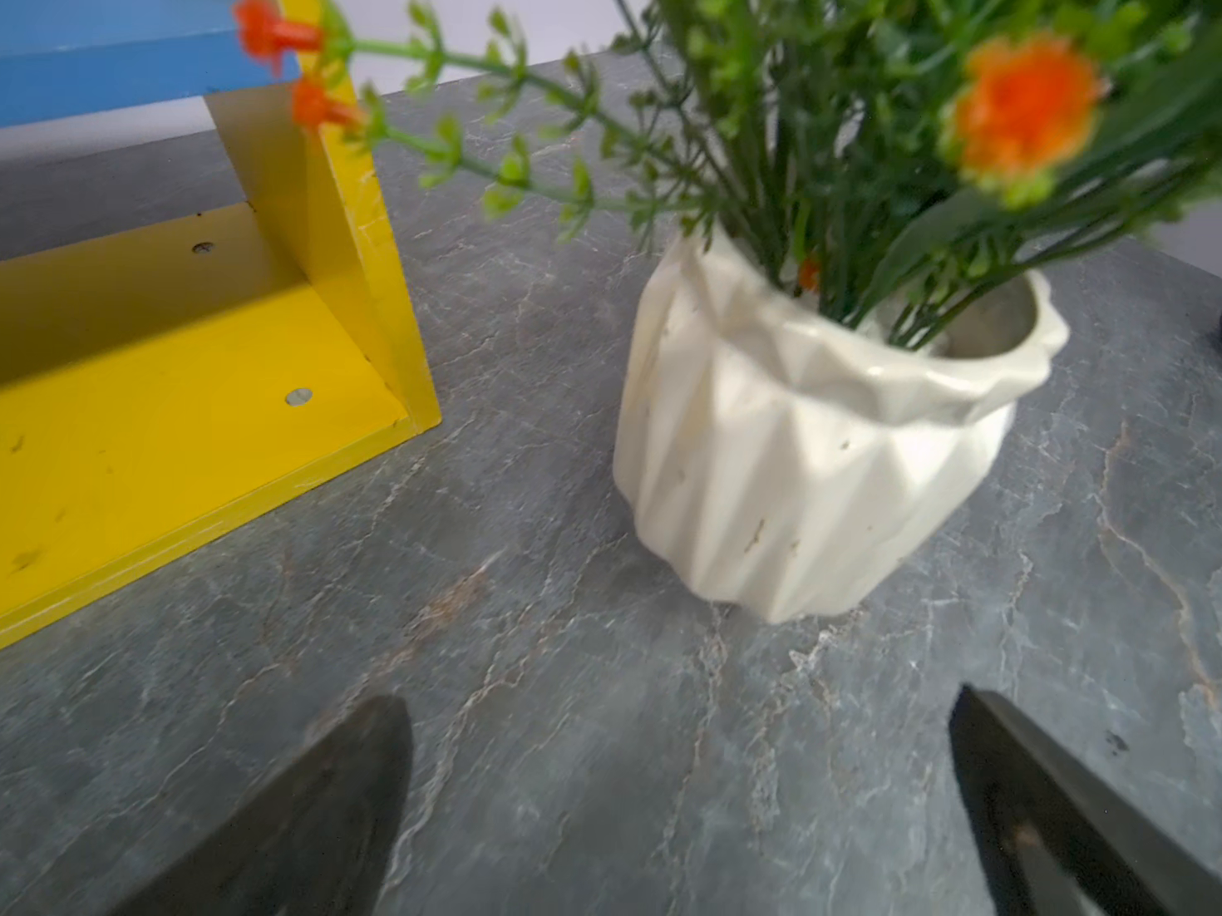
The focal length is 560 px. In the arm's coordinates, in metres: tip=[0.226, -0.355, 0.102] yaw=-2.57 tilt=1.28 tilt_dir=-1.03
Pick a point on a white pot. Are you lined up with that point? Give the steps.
White pot: pixel (805, 443)
Spot straight below the gripper: (638, 849)
Offset right in the picture ≈ 0.025 m
Offset up in the picture ≈ 0.042 m
Picture right, in the arm's axes = (cos(yaw), sin(yaw)) = (cos(-2.57), sin(-2.57)) = (-0.841, -0.541)
Picture up, in the arm's axes = (-sin(yaw), cos(yaw)) = (0.541, -0.841)
Move = offset right × picture right + offset up × picture up = 0.025 × (-0.841, -0.541) + 0.042 × (0.541, -0.841) = (0.002, -0.049) m
Target = tip + move = (0.226, -0.355) + (0.002, -0.049) = (0.228, -0.404) m
Distance to move = √(0.002² + (-0.049)²) = 0.049 m
Lined up (within 0.02 m)? 0.049 ≥ 0.02, so no
